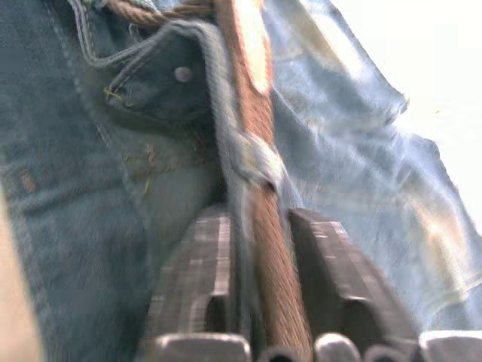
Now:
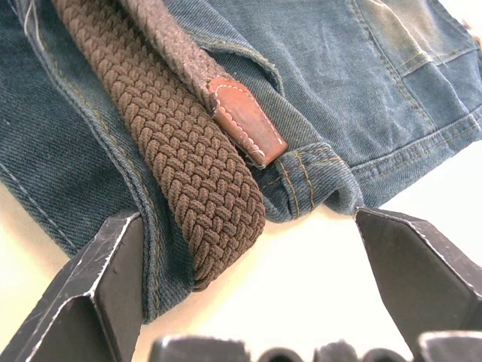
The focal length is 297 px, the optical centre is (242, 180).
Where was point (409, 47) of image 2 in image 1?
[449, 279]
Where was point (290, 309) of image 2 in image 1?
out of view
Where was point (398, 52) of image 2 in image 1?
[439, 282]
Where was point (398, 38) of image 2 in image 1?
[441, 266]
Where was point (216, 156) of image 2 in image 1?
moved
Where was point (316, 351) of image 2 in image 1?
on the gripper
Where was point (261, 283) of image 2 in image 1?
out of view
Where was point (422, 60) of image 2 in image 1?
[459, 295]
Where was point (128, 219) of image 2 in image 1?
on the gripper
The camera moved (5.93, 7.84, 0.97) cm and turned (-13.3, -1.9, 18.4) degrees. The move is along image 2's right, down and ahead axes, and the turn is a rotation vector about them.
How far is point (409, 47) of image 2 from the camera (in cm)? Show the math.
In image 1: (449, 279)
Lens distortion: small
Without the rotation = (449, 279) rotated by (13.3, 1.9, -18.4) degrees = (469, 139)
Shift in y = 139 - 47 = 92 px
Pixels from centre = 139 - 180 = -41 px
Depth = (focal length * move down - pixels from centre * move ahead) / shift = (297 * 7.84 - (-41) * 0.97) / 92 = (2328.48 - (-39.77)) / 92 = 2368.25 / 92 = 25.7 cm
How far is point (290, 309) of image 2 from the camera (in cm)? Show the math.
In image 1: out of view, so can't triangulate
Estimated depth ~ 12.0 cm
